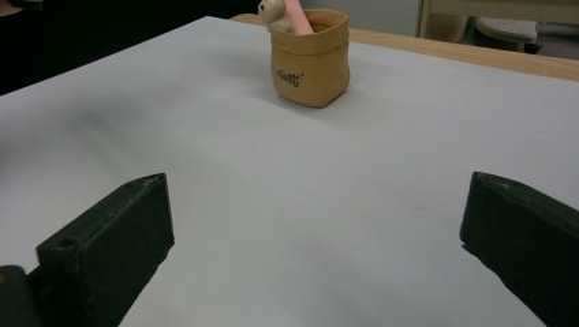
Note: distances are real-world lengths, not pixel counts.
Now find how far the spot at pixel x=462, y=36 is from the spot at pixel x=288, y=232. Approx. 196.9 cm.
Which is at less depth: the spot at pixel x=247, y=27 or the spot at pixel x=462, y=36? The spot at pixel x=247, y=27.
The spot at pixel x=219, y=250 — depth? Approx. 19.7 cm.
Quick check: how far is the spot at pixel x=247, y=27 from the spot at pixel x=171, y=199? Approx. 42.1 cm.
